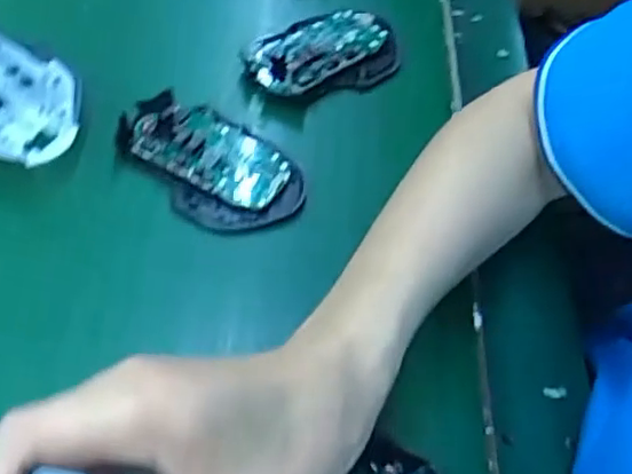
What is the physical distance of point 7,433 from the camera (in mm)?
182

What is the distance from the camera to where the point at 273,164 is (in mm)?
419

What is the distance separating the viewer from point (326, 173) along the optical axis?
443 mm

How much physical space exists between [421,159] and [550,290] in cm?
12.0

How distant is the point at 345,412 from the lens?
0.23 meters

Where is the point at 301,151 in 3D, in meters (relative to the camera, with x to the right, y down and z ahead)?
(-0.011, -0.052, 0.439)

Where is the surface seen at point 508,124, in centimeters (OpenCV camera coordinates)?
(9.7, -5.7, 38.0)

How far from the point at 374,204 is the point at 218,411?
10.98 inches

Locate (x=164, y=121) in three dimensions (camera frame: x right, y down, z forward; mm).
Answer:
(-92, -69, 422)

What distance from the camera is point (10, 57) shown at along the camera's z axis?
1.357ft

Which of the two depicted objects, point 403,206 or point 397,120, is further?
point 397,120

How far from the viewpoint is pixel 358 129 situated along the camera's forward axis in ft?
1.55

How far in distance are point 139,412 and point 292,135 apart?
0.29 meters

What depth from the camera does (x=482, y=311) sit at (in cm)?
39.2

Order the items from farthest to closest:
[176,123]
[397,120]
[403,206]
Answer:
[397,120] → [176,123] → [403,206]

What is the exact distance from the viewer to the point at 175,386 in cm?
19.7

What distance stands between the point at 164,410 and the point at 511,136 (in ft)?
0.83

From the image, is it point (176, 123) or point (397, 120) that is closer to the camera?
point (176, 123)

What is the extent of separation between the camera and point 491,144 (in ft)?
1.22

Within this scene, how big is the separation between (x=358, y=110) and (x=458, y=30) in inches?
4.03

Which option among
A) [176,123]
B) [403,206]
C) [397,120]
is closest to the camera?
[403,206]

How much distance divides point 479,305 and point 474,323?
1.1 centimetres
